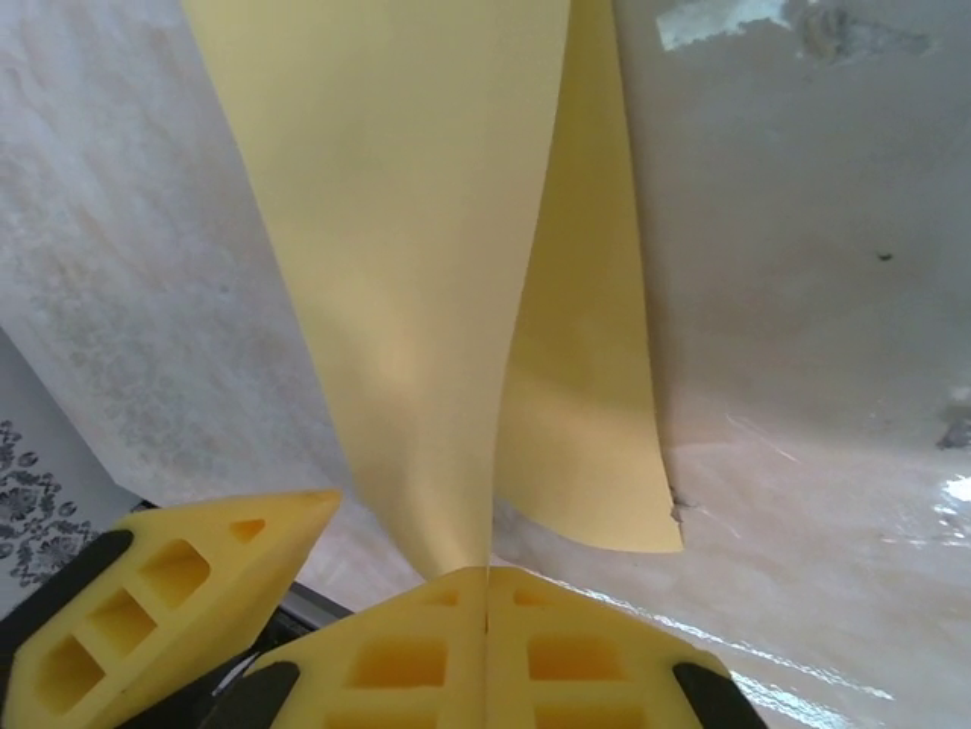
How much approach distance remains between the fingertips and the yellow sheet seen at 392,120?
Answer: 47 mm from the fingertips.
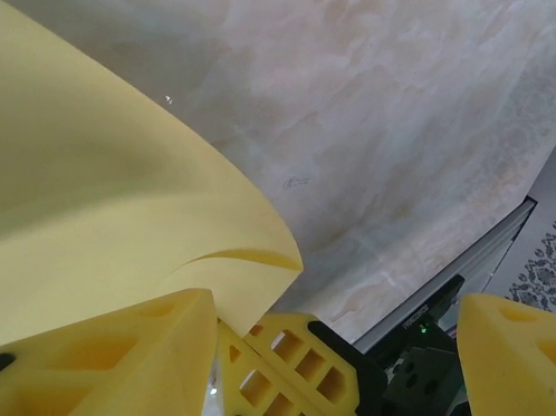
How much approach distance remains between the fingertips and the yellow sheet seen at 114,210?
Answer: 25 mm from the fingertips.
